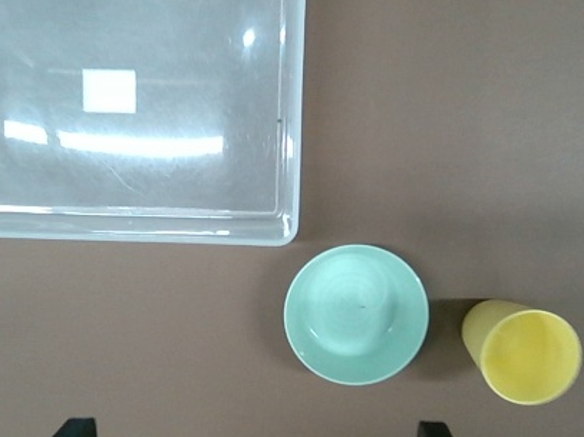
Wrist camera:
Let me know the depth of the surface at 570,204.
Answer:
0.493 metres
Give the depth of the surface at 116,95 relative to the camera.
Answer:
0.482 metres
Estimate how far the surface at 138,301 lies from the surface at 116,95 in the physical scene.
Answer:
0.181 metres
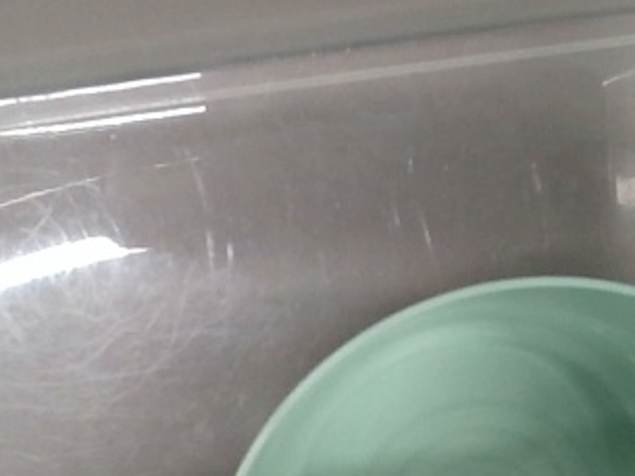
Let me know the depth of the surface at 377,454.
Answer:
0.182 metres
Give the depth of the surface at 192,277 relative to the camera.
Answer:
0.178 metres
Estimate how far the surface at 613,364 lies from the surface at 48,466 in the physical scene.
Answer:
0.128 metres
